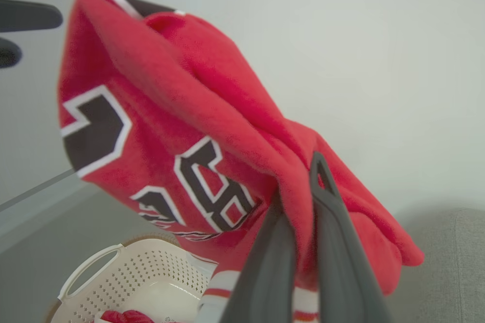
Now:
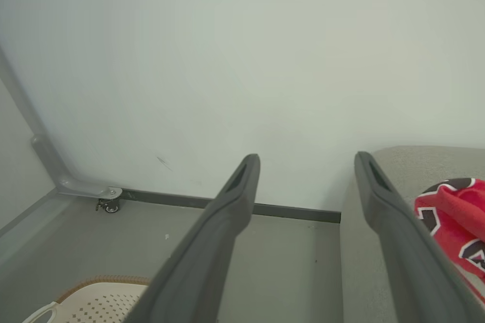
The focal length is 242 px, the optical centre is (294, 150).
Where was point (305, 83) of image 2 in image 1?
[405, 116]
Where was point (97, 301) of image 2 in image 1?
[152, 253]
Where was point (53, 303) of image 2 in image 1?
[120, 245]
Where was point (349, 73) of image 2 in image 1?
[459, 121]
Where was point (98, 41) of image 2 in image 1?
[218, 23]
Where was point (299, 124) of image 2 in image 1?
[382, 153]
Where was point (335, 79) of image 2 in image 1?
[440, 122]
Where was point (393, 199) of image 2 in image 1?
on the gripper
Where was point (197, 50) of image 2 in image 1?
[306, 55]
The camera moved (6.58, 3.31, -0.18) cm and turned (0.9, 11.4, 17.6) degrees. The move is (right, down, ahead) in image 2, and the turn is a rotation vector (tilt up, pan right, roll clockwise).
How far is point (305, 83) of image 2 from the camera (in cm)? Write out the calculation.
Same point in image 1: (405, 116)
Lens distortion: small
Corrected for the turn = (405, 116) rotated by (-0.9, -11.4, -17.6) degrees = (338, 99)
Disparity in x = 338 - 305 = 33 px
Pixels from centre = 338 - 294 = 44 px
Depth = (focal length * move right - pixels from centre * move ahead) / disparity = (242 * 6.58 - 44 * (-0.18)) / 33 = (1592.36 - (-7.92)) / 33 = 1600.28 / 33 = 48.5 cm
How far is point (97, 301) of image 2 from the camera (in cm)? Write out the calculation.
Same point in image 1: (152, 253)
Lens distortion: too large to triangulate
Depth by eye ≈ 43.1 cm
